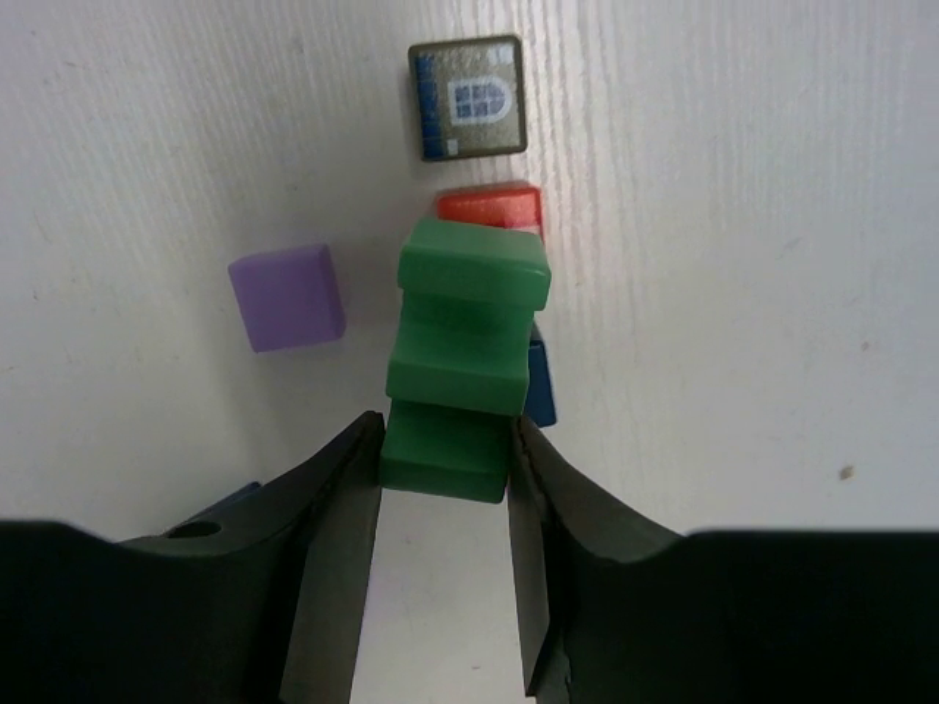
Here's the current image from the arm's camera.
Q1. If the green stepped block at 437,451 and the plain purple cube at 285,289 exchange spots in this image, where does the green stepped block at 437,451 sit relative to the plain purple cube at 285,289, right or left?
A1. left

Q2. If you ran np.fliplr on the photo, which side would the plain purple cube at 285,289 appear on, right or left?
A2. right

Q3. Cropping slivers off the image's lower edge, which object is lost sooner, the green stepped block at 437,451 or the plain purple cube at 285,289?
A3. the green stepped block

